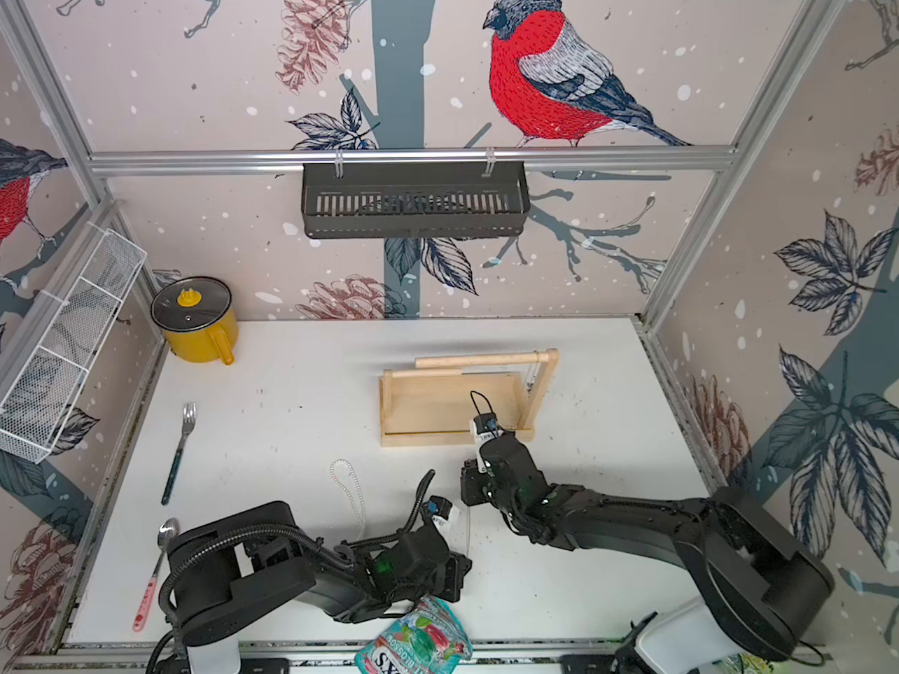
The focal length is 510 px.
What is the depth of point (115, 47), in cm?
81.5
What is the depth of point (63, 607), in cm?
87.3
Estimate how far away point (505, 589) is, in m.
0.843
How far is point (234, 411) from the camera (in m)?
1.066
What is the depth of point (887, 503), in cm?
65.9
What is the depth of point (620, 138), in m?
0.940
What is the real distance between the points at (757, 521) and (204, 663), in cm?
59.8
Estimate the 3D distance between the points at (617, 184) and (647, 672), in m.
0.844
